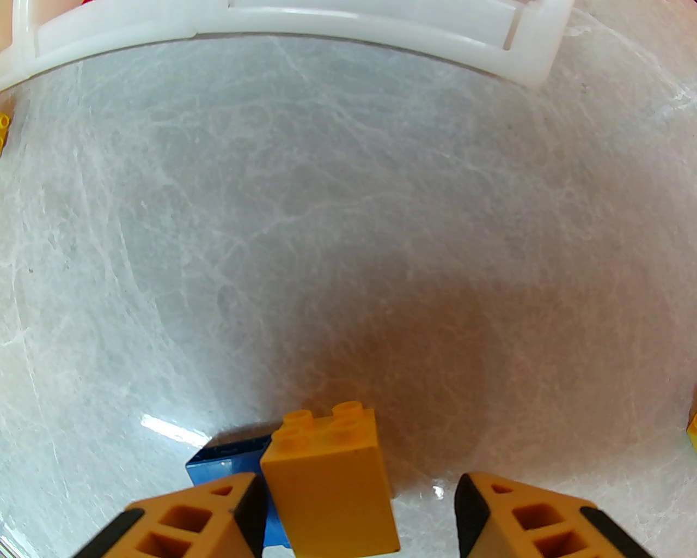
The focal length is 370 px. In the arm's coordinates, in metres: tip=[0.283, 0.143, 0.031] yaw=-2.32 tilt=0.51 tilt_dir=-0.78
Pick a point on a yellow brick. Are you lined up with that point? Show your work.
Yellow brick: at (323, 467)
Spot straight below the gripper: (359, 481)
Gap right in the image: about -0.010 m
Gap up in the image: about 0.007 m
Image right, in the arm's axes = (cos(yaw), sin(yaw)) = (cos(-2.32), sin(-2.32)) = (-0.681, -0.732)
Image up, in the arm's axes = (-sin(yaw), cos(yaw)) = (0.732, -0.681)
Move = gap right * image right + gap up * image up = -0.010 * (-0.681, -0.732) + 0.007 * (0.732, -0.681) = (0.012, 0.003) m
Target = tip + move = (0.283, 0.143) + (0.012, 0.003) = (0.295, 0.146) m
Length of the move = sqrt(0.012^2 + 0.003^2) = 0.012 m
Lined up (within 0.02 m)? 0.012 < 0.02, so yes
